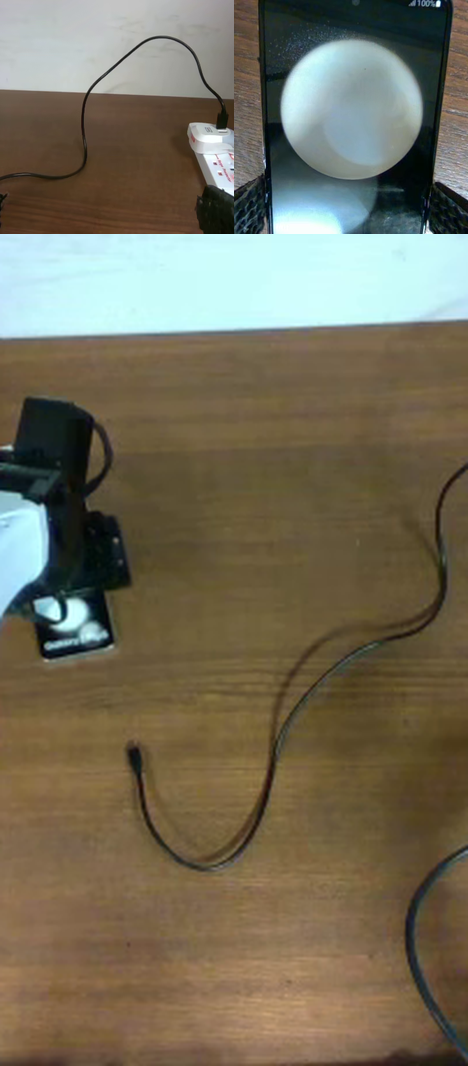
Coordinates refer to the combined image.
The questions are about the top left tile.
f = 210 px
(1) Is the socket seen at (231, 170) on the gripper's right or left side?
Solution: Relative to my fingers, the socket seen at (231, 170) is on my right.
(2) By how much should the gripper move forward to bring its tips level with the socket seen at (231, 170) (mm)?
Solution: Moving straight along its axis, the tool tip reaches the level of the socket seen at (231, 170) after 170mm.
